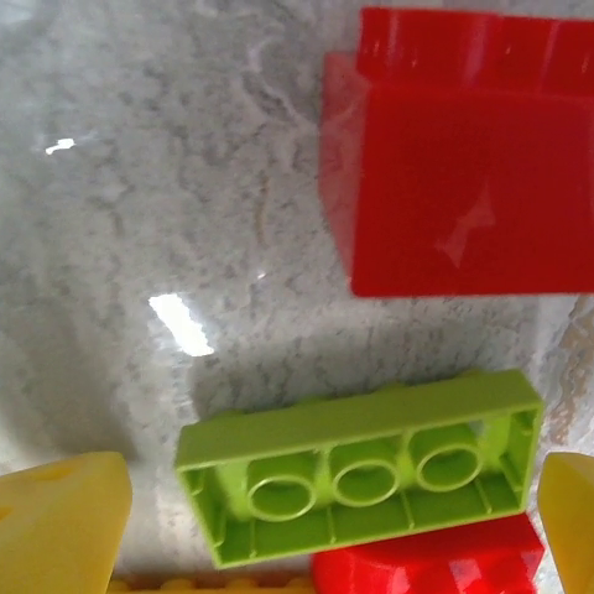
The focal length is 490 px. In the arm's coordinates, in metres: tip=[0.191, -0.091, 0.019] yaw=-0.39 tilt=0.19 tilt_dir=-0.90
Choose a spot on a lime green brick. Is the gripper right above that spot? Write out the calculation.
Lime green brick: at (358, 470)
Where the gripper would land: (333, 480)
Error right in the image ≈ 0.005 m
Error up in the image ≈ 0.001 m
Image right, in the arm's axes = (cos(yaw), sin(yaw)) = (cos(-0.39), sin(-0.39)) = (0.925, -0.380)
Image up, in the arm's axes = (-sin(yaw), cos(yaw)) = (0.380, 0.925)
Move = error right * image right + error up * image up = 0.005 * (0.925, -0.380) + 0.001 * (0.380, 0.925) = (0.005, -0.001) m
New position = tip + move = (0.191, -0.091) + (0.005, -0.001) = (0.196, -0.092) m
Distance to move = sqrt(0.005^2 + (-0.001)^2) = 0.005 m
Lined up (within 0.02 m)? 0.005 < 0.02, so yes
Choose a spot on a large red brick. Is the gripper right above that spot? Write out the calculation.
Large red brick: at (506, 173)
Where the gripper would land: (333, 480)
Error right in the image ≈ 0.012 m
Error up in the image ≈ 0.065 m
Image right, in the arm's axes = (cos(yaw), sin(yaw)) = (cos(-0.39), sin(-0.39)) = (0.925, -0.380)
Image up, in the arm's axes = (-sin(yaw), cos(yaw)) = (0.380, 0.925)
Move = error right * image right + error up * image up = 0.012 * (0.925, -0.380) + 0.065 * (0.380, 0.925) = (0.036, 0.056) m
New position = tip + move = (0.191, -0.091) + (0.036, 0.056) = (0.227, -0.035) m
Distance to move = sqrt(0.036^2 + 0.056^2) = 0.067 m
Lined up (within 0.02 m)? 0.067 >= 0.02, so no
